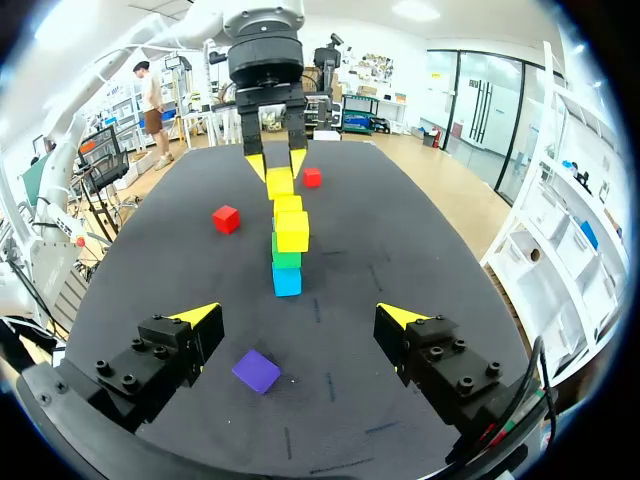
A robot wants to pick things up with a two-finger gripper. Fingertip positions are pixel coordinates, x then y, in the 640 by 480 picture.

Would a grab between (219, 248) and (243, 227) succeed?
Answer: No

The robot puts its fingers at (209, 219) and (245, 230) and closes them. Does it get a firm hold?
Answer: Yes

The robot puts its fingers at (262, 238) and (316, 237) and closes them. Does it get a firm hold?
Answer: Yes

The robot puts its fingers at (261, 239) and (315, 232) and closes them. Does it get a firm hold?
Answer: Yes

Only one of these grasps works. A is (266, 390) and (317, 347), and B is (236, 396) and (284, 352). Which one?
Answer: B

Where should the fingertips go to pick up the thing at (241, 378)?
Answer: [[238, 357], [284, 392]]

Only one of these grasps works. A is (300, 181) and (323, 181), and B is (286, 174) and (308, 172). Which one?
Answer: A

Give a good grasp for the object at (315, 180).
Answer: [[300, 182], [323, 179]]

